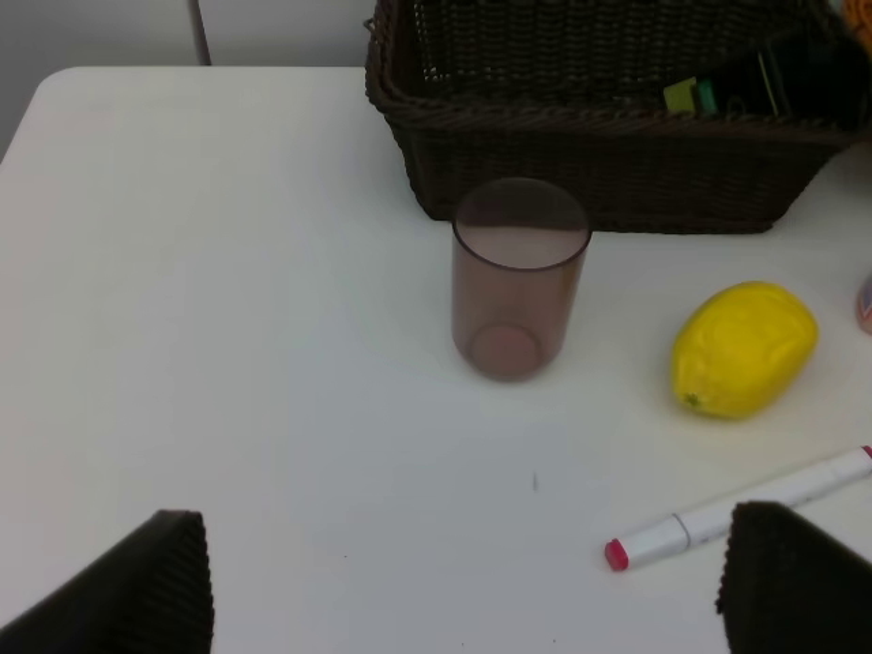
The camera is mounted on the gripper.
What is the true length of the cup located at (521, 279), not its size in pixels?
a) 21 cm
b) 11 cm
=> b) 11 cm
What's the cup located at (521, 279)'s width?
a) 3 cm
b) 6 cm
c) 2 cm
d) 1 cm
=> b) 6 cm
